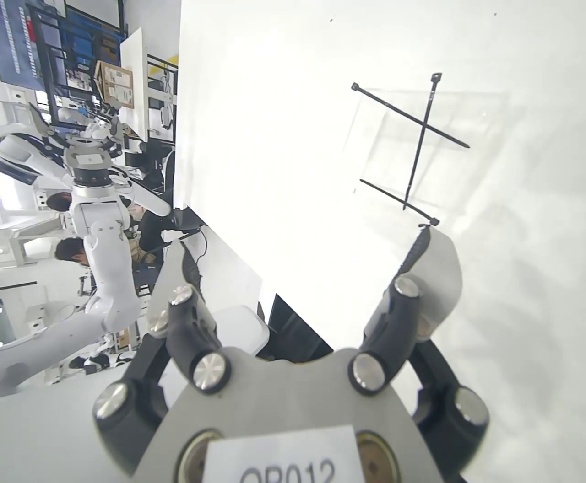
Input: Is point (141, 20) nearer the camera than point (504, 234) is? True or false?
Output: False.
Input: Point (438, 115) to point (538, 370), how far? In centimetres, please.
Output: Roughly 19.6 cm.
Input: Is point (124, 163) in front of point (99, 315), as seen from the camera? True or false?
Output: False.
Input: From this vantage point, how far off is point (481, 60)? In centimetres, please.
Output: Roughly 14.5 cm.
